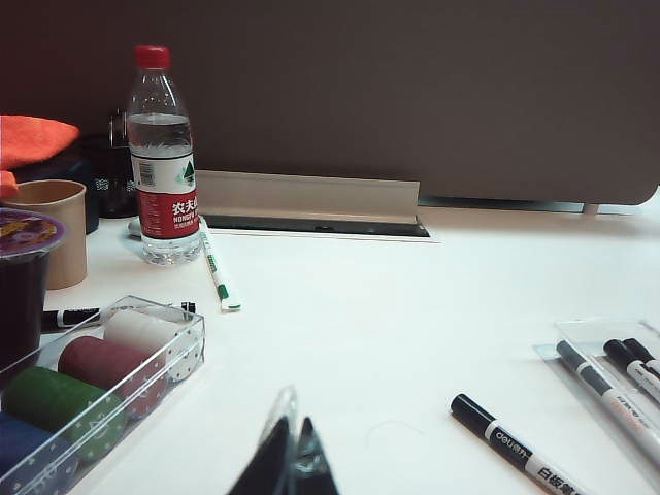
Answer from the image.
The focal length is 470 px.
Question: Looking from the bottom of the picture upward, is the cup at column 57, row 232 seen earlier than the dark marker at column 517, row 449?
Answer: no

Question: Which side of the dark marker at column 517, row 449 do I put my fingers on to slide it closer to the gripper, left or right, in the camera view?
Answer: right

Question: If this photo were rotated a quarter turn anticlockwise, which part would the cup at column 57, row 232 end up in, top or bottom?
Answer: bottom

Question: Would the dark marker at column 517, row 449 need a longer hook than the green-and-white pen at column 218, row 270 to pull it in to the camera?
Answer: no

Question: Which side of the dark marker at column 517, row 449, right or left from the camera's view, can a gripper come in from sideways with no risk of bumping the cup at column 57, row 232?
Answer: right

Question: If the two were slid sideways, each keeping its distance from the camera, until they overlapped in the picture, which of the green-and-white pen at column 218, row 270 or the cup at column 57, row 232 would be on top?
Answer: the cup

